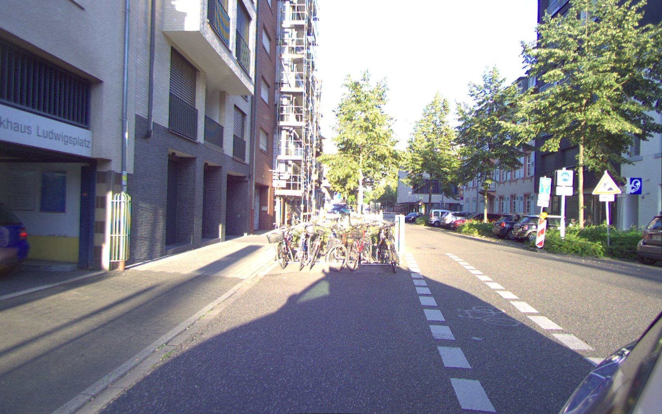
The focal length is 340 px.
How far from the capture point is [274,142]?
71.0 ft

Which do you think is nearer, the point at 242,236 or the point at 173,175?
the point at 173,175

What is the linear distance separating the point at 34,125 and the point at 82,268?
3067 millimetres

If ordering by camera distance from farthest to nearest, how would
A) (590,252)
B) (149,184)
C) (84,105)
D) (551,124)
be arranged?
(551,124)
(590,252)
(149,184)
(84,105)

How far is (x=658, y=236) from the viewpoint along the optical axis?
10105mm

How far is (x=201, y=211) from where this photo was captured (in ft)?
37.8

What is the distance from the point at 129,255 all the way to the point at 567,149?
27.4 metres

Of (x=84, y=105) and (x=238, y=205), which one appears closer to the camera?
(x=84, y=105)

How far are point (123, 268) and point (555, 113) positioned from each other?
1711 cm

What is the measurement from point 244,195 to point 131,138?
29.8ft

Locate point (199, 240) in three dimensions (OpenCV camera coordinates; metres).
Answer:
(-4.23, 1.21, 11.38)

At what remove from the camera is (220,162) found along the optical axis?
42.8ft

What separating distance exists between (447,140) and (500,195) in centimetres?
772

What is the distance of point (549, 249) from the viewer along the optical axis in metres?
13.4

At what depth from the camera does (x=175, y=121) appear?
9.77 m

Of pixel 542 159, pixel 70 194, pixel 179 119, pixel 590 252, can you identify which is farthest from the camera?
pixel 542 159

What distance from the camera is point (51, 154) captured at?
6.25 meters

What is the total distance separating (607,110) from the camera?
13.7 meters

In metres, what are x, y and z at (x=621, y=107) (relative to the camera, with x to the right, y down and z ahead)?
(12.54, -3.91, 14.54)

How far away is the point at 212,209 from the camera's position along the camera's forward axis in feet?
43.8

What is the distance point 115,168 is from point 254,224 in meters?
10.8

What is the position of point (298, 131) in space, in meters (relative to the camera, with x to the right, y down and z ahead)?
(-1.89, -4.61, 23.07)

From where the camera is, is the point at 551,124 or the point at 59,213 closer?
the point at 59,213
